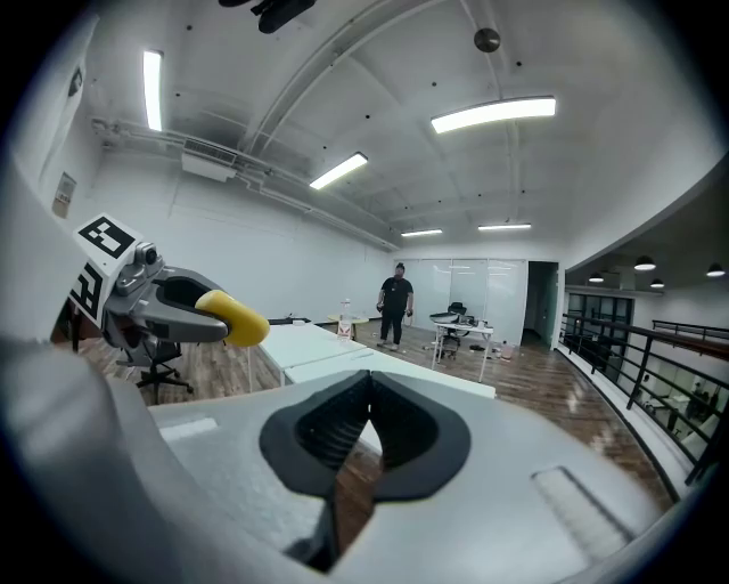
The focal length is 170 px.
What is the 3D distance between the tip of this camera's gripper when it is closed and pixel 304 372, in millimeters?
728

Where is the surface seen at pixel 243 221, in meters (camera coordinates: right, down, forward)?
(-2.548, -1.379, 2.862)

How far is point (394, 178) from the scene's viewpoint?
3445 millimetres

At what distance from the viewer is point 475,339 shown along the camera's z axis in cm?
425.6

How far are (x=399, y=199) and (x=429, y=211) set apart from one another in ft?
3.143

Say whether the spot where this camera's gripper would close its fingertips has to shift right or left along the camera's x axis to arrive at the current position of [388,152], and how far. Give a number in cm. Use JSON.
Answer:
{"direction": "right", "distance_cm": 35.0}

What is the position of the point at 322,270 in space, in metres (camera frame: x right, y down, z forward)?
(-1.229, -0.511, 4.359)

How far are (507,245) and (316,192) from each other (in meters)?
5.216

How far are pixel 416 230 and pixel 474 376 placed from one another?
3.748m

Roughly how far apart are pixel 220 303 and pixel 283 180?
4.031m

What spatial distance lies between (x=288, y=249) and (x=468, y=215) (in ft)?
16.394

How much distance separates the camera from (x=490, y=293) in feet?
13.985

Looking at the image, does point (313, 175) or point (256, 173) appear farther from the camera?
point (313, 175)

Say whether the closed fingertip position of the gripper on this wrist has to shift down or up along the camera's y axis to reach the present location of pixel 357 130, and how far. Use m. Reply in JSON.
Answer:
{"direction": "up", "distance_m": 2.620}

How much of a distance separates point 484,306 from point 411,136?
4.449 m

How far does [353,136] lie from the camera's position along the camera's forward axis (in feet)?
7.553

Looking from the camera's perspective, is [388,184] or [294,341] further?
[388,184]

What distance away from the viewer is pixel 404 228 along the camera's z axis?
5768 mm

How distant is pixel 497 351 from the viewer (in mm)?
3168

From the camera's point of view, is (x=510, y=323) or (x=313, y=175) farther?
(x=510, y=323)

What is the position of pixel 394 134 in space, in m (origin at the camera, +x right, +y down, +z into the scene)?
(0.394, -2.528, 2.203)

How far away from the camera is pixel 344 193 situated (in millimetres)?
4241

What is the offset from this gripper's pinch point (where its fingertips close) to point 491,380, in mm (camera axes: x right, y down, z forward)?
(1757, 1244, 1914)

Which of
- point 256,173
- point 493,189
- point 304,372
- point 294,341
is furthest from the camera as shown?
point 493,189

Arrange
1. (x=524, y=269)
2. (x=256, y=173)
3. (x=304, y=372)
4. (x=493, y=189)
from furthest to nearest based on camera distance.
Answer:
(x=524, y=269) → (x=493, y=189) → (x=256, y=173) → (x=304, y=372)

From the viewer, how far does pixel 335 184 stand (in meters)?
3.830

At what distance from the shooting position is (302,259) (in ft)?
12.855
